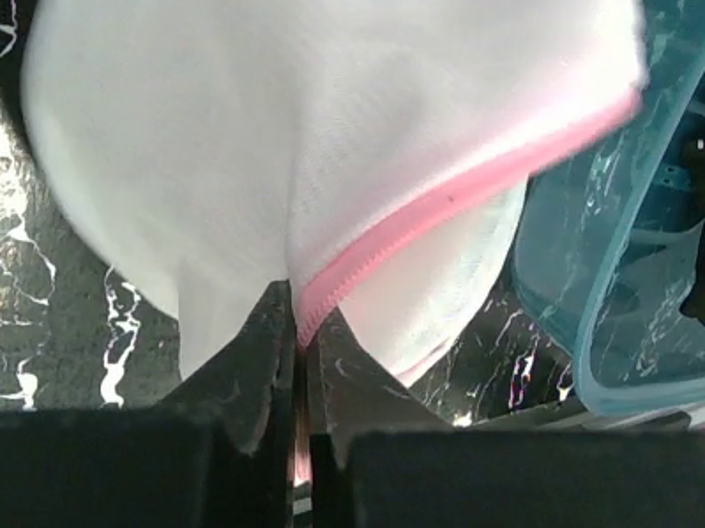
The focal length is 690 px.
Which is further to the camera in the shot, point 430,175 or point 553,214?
point 553,214

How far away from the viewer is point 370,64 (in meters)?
0.123

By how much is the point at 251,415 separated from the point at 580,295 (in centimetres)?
26.6

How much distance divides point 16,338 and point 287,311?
16.2 cm

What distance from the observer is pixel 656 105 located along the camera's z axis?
29.3 centimetres

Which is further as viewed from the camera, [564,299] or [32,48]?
[564,299]

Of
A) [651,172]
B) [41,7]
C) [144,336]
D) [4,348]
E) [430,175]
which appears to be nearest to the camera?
[430,175]

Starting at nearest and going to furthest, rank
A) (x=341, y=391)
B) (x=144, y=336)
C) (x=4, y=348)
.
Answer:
1. (x=341, y=391)
2. (x=4, y=348)
3. (x=144, y=336)

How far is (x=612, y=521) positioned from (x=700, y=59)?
29.7 cm

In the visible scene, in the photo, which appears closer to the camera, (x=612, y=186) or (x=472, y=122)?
(x=472, y=122)

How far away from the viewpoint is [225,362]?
0.099 metres

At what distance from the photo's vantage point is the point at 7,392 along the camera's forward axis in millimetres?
249

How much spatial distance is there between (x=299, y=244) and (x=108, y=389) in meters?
0.194

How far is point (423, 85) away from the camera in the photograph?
121 mm

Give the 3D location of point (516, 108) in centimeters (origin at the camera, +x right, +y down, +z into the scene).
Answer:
(2.9, -2.8, 12.3)

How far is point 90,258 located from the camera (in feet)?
0.804

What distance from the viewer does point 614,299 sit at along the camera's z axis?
50.0 cm

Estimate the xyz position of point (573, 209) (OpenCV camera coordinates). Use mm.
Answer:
(105, -27, 333)

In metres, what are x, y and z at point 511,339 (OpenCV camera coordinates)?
(0.099, 0.047, 0.441)

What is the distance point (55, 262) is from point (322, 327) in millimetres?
157

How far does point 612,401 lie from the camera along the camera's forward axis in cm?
37.1

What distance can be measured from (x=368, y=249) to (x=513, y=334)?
0.348 m

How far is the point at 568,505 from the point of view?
0.108ft
